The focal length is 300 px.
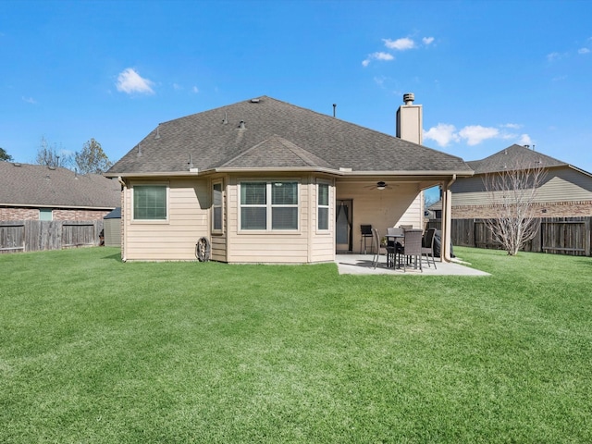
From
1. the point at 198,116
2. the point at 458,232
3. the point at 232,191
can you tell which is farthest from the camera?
the point at 458,232

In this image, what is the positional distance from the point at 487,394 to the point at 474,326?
174 cm

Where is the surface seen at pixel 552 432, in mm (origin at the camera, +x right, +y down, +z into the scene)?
(1749, 1434, 2039)

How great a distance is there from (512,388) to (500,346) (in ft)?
3.19

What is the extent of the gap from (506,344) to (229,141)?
10.1 metres

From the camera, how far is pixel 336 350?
3311mm

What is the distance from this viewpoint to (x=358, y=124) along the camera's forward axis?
1224 centimetres

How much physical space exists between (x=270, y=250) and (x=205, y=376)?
6.18 meters

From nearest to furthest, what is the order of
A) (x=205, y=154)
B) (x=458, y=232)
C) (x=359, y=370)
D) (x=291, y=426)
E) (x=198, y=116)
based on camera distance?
(x=291, y=426) → (x=359, y=370) → (x=205, y=154) → (x=198, y=116) → (x=458, y=232)

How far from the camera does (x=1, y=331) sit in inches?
154

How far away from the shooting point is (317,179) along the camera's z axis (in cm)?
895

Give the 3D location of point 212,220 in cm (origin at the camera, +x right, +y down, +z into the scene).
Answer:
(-275, -5, 984)

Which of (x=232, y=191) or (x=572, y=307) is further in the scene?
(x=232, y=191)

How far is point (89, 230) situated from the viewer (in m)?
18.8

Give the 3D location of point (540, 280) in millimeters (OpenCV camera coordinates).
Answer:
(5619, 1349, 6875)

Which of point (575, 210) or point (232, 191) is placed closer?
point (232, 191)

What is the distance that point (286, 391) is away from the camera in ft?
8.21

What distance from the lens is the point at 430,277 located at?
696 cm

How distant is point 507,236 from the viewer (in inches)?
526

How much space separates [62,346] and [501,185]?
23.6 metres

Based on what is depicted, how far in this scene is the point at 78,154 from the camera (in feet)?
124

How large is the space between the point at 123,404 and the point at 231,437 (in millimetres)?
977

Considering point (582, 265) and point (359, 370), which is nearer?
point (359, 370)
